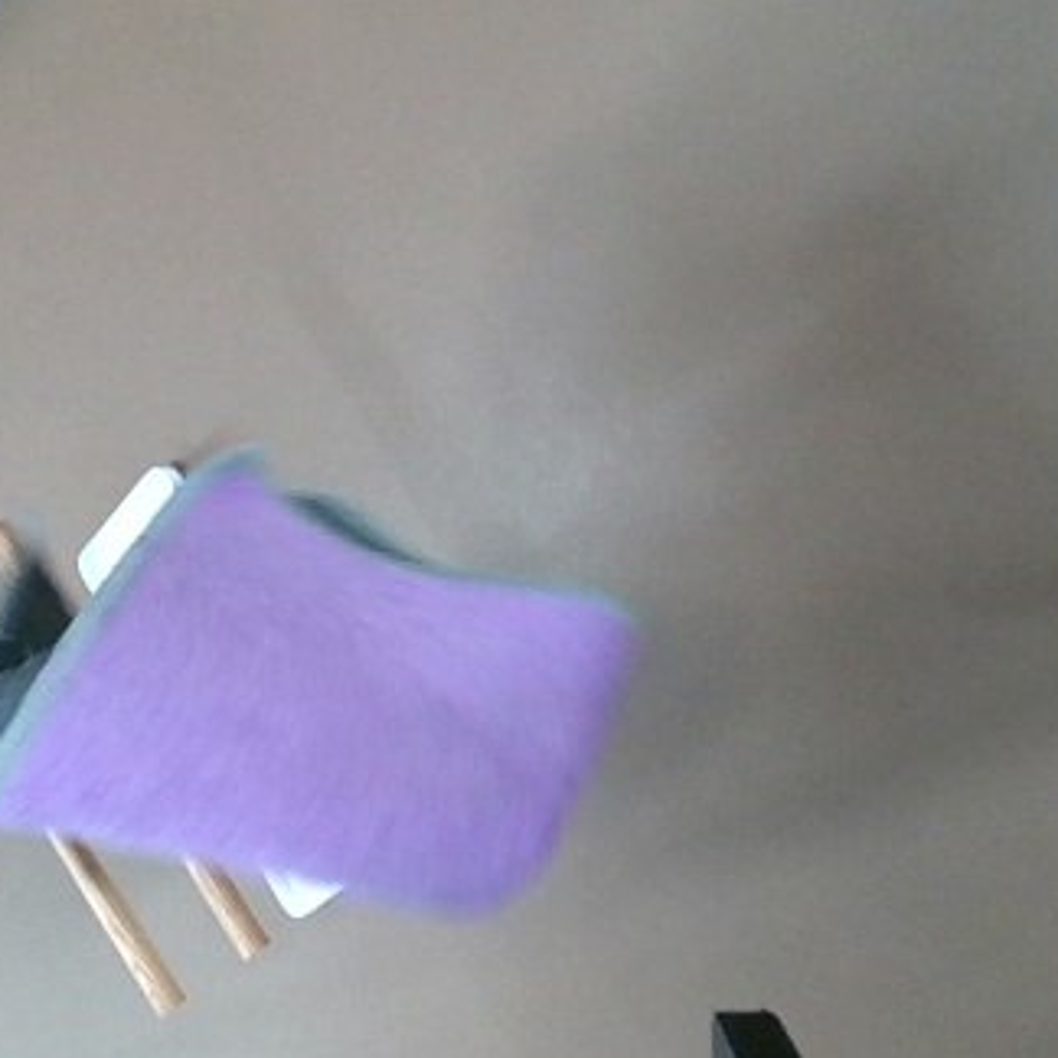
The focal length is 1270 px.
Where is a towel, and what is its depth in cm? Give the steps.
Pixel: (321, 716)
Opposite edges: (76, 626), (564, 822)
Apparent size = √((564 − 76)² + (822 − 626)²) = 526 px
Physical size ≈ 11.5 cm
Depth = focal length × physical size / apparent size = 1270 × 11.5 / 526 = 27.8 cm
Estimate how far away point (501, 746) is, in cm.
27.9
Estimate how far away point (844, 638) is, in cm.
46.1
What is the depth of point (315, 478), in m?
0.59
